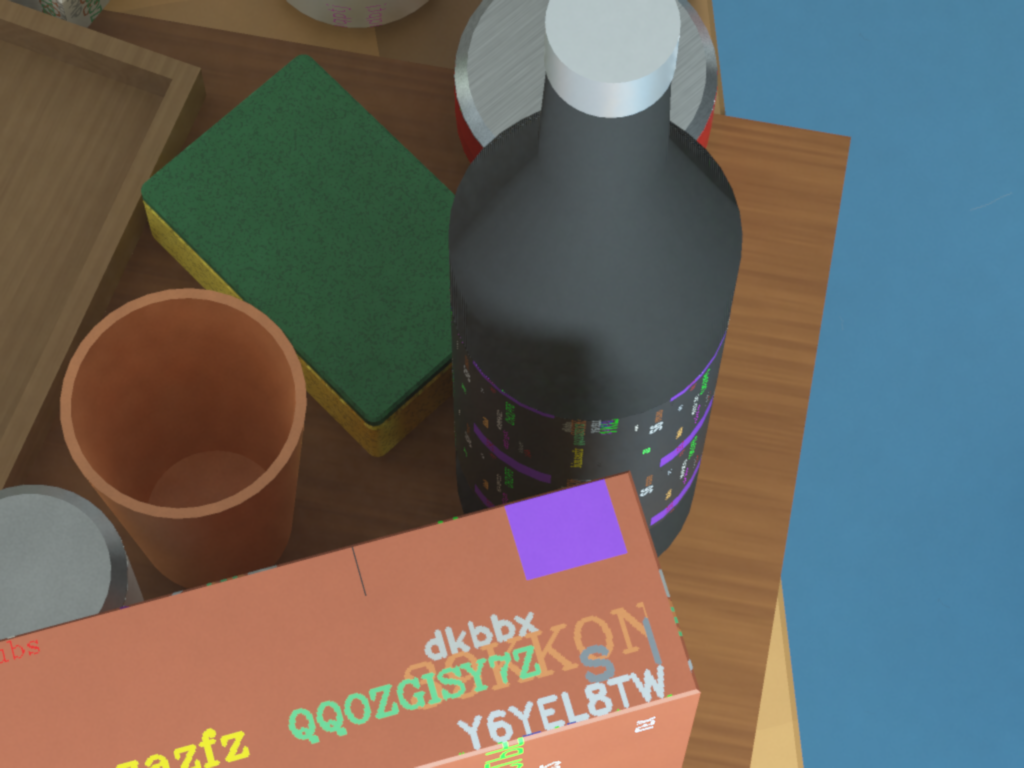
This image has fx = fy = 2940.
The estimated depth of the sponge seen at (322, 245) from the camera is 36.3in.
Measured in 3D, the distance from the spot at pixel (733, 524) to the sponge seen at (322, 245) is 6.2in.
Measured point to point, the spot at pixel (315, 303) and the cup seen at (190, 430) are 2.2in apart.
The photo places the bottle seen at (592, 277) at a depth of 28.4in.
